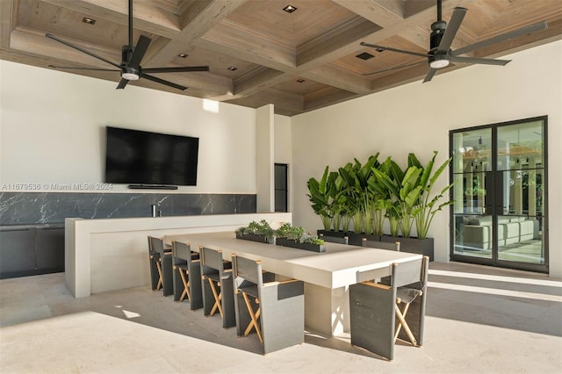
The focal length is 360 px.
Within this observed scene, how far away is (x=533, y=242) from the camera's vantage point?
17.8ft

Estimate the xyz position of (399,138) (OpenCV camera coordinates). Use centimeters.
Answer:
(236, -96, 720)

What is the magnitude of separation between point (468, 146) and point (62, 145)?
6.83 metres

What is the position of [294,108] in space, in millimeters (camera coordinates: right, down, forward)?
(336, -1941, 8977)

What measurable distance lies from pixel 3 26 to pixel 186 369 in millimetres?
4907

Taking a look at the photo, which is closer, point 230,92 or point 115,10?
point 115,10

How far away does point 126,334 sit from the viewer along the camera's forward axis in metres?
3.07

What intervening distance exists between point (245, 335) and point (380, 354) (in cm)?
108

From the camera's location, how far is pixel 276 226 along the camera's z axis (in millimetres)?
6426

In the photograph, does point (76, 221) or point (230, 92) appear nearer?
point (76, 221)

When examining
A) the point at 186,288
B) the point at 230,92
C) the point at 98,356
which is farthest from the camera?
the point at 230,92

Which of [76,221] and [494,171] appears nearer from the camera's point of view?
[76,221]

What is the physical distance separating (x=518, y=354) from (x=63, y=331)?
3.66m

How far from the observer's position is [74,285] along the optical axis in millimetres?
4250

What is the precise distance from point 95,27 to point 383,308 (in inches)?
204

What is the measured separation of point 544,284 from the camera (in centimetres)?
473

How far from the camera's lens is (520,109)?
219 inches

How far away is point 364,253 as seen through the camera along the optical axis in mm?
3105

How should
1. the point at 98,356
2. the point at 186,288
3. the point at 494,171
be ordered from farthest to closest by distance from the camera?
1. the point at 494,171
2. the point at 186,288
3. the point at 98,356

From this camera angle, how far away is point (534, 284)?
473 centimetres

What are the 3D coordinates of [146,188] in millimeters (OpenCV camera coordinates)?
(-2514, 25, 6781)

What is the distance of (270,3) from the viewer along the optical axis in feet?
15.2

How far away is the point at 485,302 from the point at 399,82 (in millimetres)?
4428
